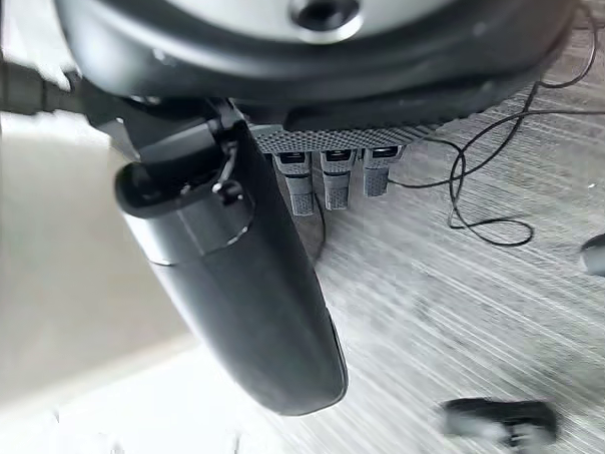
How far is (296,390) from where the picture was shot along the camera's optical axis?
0.093 metres

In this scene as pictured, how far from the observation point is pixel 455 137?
60.1 centimetres

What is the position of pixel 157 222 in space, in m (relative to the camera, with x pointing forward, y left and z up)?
(0.065, 0.032, 0.001)

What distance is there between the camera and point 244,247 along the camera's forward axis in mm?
71

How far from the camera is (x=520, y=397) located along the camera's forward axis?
55.4 centimetres

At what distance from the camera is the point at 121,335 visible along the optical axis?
0.521 m

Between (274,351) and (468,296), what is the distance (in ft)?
2.063

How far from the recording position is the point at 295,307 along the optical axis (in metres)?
0.087

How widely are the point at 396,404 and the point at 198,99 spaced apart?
807 mm

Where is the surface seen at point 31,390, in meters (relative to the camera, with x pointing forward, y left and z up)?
(0.383, 0.356, -0.215)

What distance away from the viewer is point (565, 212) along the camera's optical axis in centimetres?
51.5

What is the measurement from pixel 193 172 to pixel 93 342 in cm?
56.4

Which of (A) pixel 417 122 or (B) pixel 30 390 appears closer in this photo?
(A) pixel 417 122

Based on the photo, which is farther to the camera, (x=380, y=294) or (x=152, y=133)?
(x=380, y=294)

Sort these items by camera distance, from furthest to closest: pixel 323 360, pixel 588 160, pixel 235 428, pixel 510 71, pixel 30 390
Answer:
pixel 235 428, pixel 588 160, pixel 30 390, pixel 323 360, pixel 510 71

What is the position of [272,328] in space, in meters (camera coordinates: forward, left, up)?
(0.082, 0.008, -0.028)

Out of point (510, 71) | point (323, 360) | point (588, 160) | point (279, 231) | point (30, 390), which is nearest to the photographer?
point (510, 71)

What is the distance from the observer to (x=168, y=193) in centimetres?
6.8

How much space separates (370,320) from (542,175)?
1.469ft

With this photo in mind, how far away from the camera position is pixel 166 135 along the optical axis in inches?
2.57

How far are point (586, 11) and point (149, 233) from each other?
727mm

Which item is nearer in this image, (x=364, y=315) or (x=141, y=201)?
(x=141, y=201)

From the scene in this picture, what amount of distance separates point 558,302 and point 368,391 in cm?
44.7
